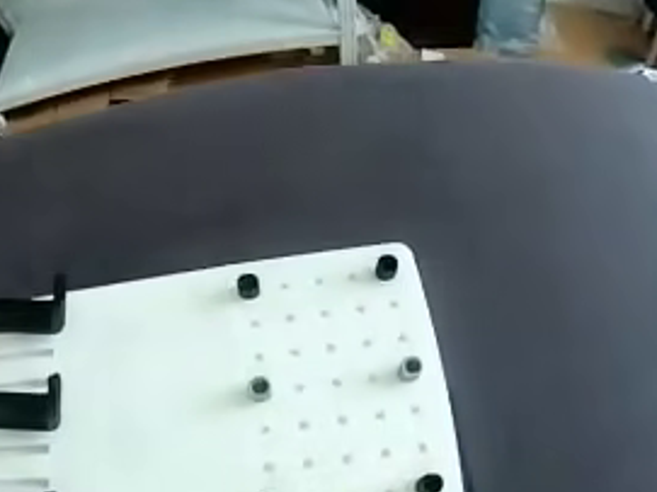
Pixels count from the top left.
What's the depth to pixel (461, 207)?
[a] 15.9 centimetres
[b] 33.8 centimetres
Answer: b
Depth to pixel (350, 279), please.
[a] 29.7 centimetres
[b] 47.6 centimetres
Answer: a
Depth reading at pixel (98, 287)?
[a] 19.8 centimetres
[b] 65.1 centimetres
[c] 43.8 centimetres
[d] 29.4 centimetres
Answer: d
